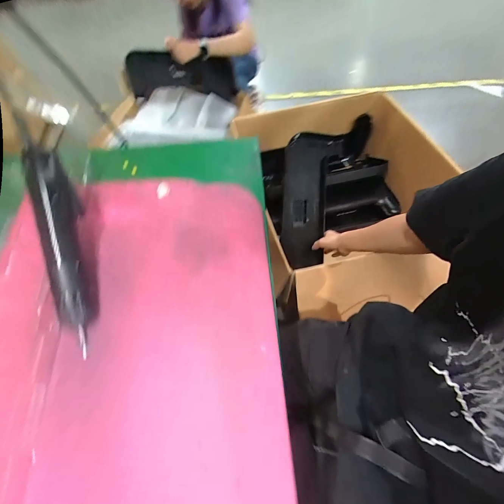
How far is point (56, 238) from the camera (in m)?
0.268
